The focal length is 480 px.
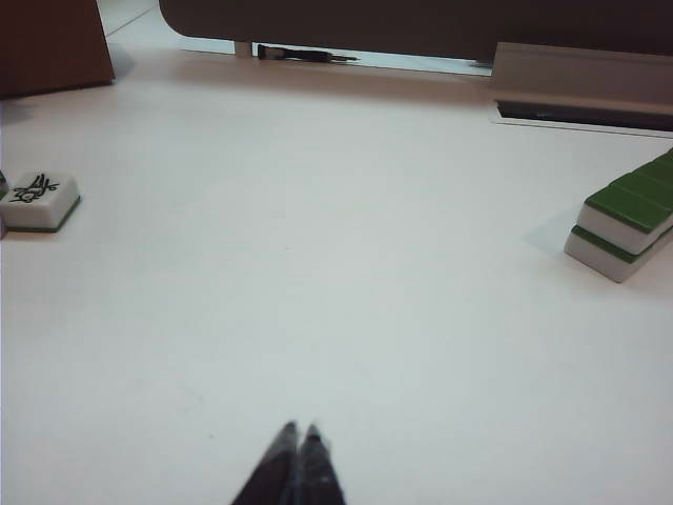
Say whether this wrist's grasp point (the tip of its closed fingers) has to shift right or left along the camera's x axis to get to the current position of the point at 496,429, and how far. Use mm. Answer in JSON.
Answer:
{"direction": "right", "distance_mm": 81}

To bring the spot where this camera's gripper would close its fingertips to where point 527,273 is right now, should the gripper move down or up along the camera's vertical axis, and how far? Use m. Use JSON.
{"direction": "up", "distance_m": 0.025}

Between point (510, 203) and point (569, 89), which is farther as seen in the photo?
point (569, 89)

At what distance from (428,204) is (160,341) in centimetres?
22.5

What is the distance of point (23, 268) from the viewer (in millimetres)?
294

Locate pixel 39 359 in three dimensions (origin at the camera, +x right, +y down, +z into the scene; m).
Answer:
(-0.155, 0.053, 0.243)

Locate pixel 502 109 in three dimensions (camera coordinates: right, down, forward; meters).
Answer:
(0.179, -0.165, 0.549)

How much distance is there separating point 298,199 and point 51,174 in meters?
0.17

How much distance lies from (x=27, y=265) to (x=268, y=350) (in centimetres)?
16.7

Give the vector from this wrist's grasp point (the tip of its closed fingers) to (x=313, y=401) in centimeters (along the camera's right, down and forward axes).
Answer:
(-0.6, 3.4, 13.9)

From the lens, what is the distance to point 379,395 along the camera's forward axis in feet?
0.79

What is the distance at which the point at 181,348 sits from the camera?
25.4 cm

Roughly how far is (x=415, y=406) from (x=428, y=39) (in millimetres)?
504

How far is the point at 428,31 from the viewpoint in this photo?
59.2 cm

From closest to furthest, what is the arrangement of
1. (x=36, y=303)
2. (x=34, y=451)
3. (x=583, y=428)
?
(x=34, y=451) → (x=583, y=428) → (x=36, y=303)

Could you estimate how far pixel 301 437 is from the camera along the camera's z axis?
0.22 meters

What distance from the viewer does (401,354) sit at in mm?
261

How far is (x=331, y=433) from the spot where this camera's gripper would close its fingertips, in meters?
0.13

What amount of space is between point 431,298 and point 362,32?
0.43 m

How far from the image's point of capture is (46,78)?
49.5 cm

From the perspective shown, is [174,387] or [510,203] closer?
[174,387]

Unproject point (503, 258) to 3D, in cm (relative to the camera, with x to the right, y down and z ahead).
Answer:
(11.0, 0.3, 33.3)

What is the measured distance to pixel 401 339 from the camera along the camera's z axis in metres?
0.27

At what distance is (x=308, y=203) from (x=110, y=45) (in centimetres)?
45.7

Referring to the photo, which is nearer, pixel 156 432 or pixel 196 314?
pixel 156 432

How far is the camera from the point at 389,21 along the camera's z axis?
1.932 ft

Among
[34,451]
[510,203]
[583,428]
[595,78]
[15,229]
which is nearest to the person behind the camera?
[34,451]
